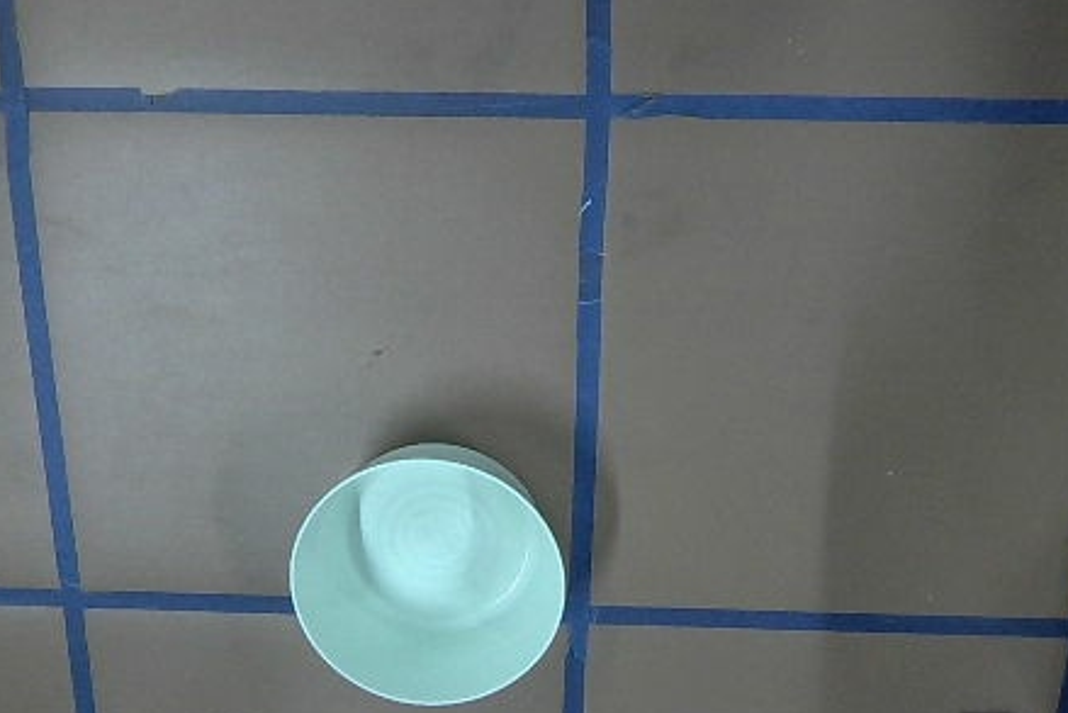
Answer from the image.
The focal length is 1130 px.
What is the depth value of the mint-green bowl, in cm? approximately 53.0 cm
How wide must the gripper open to fit around the mint-green bowl, in cm? approximately 11.5 cm
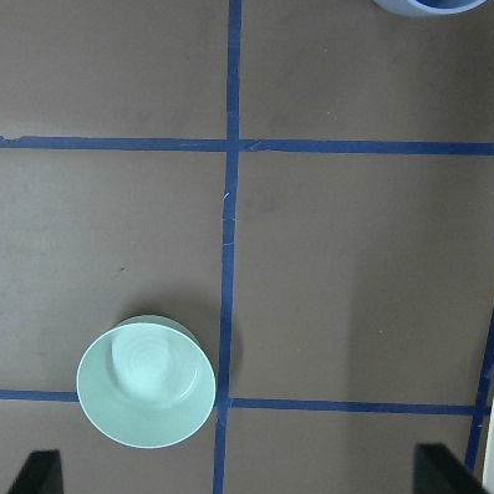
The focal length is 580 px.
What is the depth value of the mint-green bowl, in cm? approximately 53.7 cm
